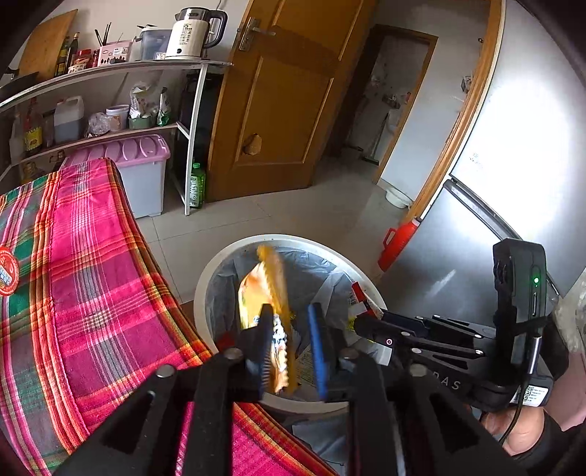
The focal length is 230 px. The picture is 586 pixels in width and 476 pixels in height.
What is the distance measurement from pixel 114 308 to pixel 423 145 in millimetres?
2458

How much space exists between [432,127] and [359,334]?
92.48 inches

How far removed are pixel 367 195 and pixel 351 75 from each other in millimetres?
1119

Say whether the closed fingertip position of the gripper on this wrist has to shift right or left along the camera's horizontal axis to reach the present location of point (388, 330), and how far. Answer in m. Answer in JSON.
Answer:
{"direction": "right", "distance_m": 0.075}

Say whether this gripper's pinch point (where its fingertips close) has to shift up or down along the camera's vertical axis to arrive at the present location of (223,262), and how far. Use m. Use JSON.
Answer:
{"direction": "up", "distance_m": 0.022}

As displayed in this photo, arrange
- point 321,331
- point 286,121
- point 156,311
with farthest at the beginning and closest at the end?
point 286,121 → point 156,311 → point 321,331

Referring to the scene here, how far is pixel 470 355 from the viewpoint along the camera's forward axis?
0.103 meters

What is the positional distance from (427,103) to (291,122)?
1.592 metres

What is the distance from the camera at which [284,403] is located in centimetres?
16.1

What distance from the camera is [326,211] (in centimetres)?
146.8

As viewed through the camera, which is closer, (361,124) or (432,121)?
(432,121)

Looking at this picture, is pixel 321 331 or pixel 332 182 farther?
pixel 332 182

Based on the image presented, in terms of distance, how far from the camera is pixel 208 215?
1.064 metres

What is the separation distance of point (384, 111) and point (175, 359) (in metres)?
3.778

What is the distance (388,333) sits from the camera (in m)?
0.151

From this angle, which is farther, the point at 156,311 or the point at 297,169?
the point at 297,169

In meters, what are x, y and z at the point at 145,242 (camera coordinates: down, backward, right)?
(-0.010, -0.204, -0.153)

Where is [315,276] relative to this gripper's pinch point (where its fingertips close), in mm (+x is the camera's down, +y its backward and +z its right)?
(5, -226, 41)

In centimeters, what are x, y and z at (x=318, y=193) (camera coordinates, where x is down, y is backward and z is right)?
(-42.9, -162.4, 21.0)

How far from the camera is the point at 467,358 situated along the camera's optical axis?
0.103 m

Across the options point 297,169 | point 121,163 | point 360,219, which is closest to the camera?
point 121,163

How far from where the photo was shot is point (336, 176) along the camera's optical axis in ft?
6.740

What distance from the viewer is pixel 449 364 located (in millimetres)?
93

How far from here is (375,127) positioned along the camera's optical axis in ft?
9.525

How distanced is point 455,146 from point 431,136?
126.5cm

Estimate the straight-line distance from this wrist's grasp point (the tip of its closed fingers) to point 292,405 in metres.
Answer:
0.102

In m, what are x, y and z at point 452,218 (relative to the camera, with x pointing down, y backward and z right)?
(-0.086, -0.463, 0.418)
